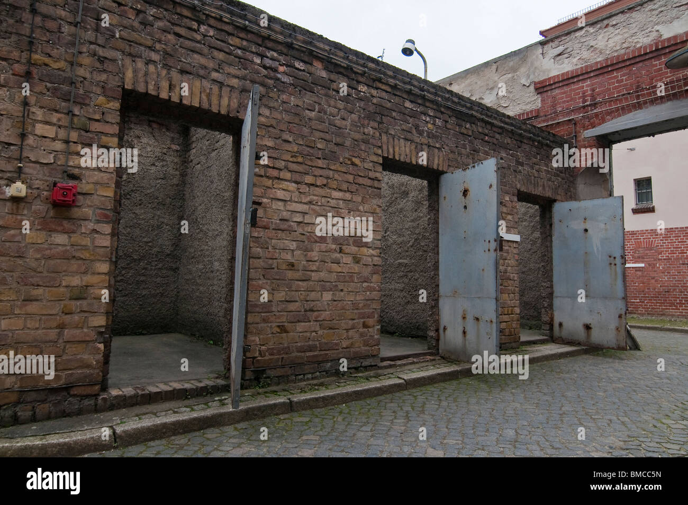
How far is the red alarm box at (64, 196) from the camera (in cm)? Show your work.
Edge pixels: (51, 194), (77, 194)
Real size: about 19.0 cm
Apparent size = 77 - 51 = 26 px
Focal length: about 420 px
Distance from the camera = focal length * real size / apparent size = 420 * 19.0 / 26 = 306.9 cm
